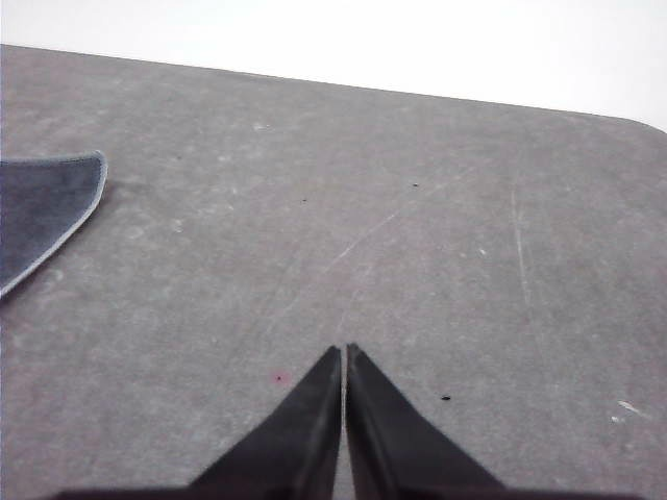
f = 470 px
In the real scene, the spot at (143, 278) and the spot at (402, 428) are separated by 10.3 inches, point to point.
The cloth at (42, 214) appears at a camera distance of 13.7 inches.
The spot at (443, 84) lies at a distance from the cloth at (42, 214) of about 21.4 inches.
